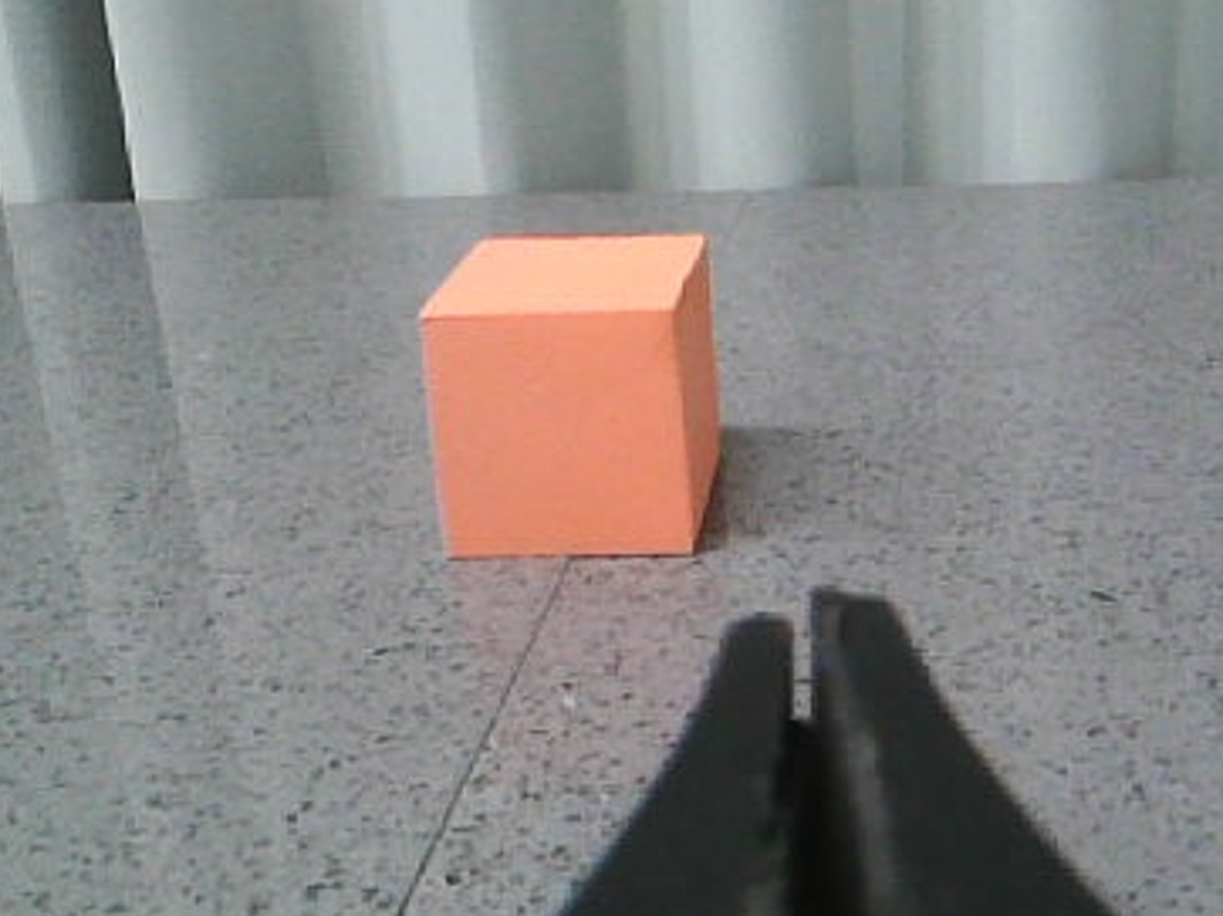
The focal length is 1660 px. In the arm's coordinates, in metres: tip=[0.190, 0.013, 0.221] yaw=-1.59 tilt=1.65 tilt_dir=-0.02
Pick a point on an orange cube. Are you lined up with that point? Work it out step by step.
Orange cube: pixel (572, 373)
Spot straight below the gripper: below the picture
Offset right in the picture: about -0.058 m
Offset up in the picture: about 0.259 m
Picture right, in the arm's axes = (cos(yaw), sin(yaw)) = (cos(-1.59), sin(-1.59)) = (-0.019, -1.000)
Picture up, in the arm's axes = (-sin(yaw), cos(yaw)) = (1.000, -0.019)
Move = offset right * picture right + offset up * picture up = -0.058 * (-0.019, -1.000) + 0.259 * (1.000, -0.019) = (0.260, 0.053) m
Goal = tip + move = (0.190, 0.013) + (0.260, 0.053) = (0.450, 0.066) m
Length of the move = sqrt(0.260^2 + 0.053^2) = 0.265 m
Lined up (within 0.02 m)? 0.265 >= 0.02, so no
